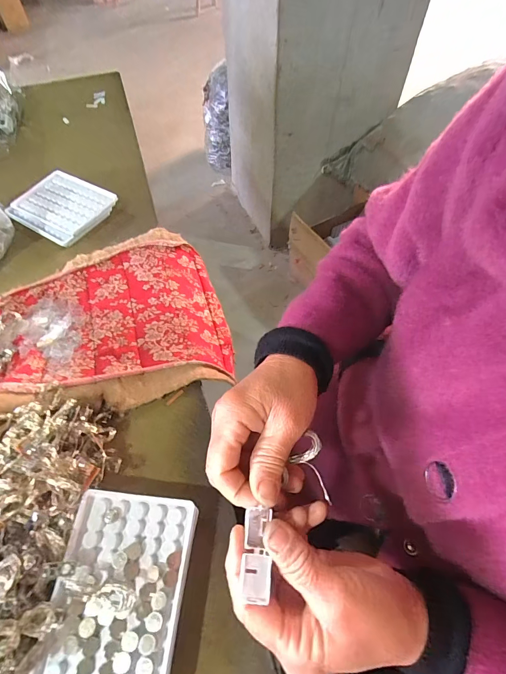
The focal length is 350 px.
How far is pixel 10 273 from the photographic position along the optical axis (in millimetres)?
485

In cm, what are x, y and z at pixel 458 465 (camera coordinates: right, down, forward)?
(14.4, 9.0, 24.5)

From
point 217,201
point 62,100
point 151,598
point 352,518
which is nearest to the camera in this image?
point 151,598

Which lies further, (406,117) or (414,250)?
(406,117)

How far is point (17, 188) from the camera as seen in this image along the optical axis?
62.5 cm

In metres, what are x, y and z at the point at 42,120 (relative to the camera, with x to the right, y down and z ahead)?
(-0.411, -0.423, 0.689)

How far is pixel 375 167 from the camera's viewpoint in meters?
1.139

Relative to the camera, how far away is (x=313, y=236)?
1092 mm

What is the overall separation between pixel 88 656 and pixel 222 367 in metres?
0.265

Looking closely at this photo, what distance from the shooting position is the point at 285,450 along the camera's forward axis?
253 millimetres

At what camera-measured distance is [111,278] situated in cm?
45.0

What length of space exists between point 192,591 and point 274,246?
1291 mm

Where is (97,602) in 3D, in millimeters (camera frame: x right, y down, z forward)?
(-114, 195, 252)

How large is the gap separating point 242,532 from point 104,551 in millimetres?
121

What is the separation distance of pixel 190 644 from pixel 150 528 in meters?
0.089

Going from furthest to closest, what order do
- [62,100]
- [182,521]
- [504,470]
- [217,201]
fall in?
[217,201]
[62,100]
[182,521]
[504,470]

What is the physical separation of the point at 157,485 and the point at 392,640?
0.698 ft

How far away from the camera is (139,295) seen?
1.428 feet

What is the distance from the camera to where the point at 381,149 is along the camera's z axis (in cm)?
109.7

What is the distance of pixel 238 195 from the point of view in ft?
5.405

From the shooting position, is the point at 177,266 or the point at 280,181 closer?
the point at 177,266

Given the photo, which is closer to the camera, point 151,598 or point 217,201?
point 151,598

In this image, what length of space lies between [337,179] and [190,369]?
103.6 centimetres
